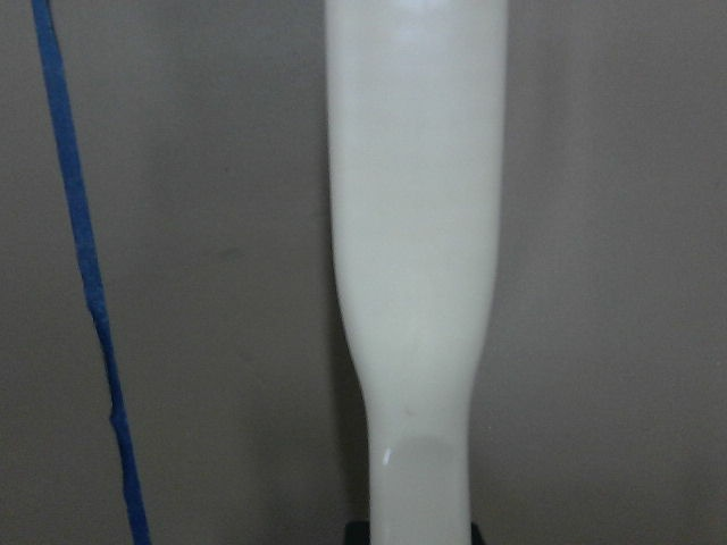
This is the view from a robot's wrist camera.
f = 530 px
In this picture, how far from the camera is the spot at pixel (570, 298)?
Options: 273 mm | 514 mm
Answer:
273 mm
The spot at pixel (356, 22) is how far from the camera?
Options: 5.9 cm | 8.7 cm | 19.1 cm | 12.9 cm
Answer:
12.9 cm
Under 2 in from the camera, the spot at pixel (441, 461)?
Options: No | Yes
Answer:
No
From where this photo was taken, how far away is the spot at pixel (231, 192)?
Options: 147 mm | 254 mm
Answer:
254 mm
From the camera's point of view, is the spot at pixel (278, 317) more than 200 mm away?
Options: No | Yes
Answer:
Yes
